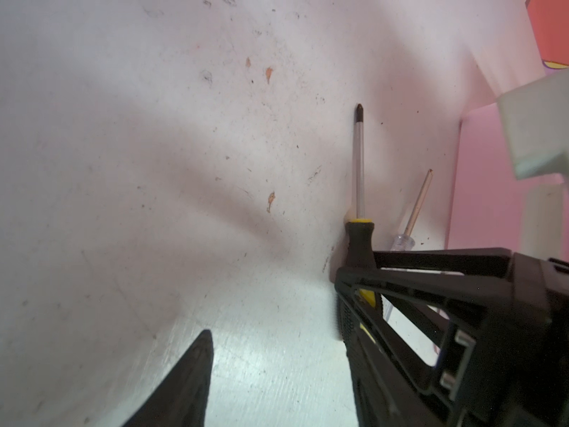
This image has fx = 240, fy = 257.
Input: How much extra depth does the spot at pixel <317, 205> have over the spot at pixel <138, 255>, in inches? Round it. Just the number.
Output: 2
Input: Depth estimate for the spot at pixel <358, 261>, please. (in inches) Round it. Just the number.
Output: 6
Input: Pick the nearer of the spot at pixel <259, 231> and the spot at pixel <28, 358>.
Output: spot at pixel <28, 358>
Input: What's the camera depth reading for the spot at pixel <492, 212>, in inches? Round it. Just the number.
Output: 9
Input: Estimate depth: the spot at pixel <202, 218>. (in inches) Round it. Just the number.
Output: 4
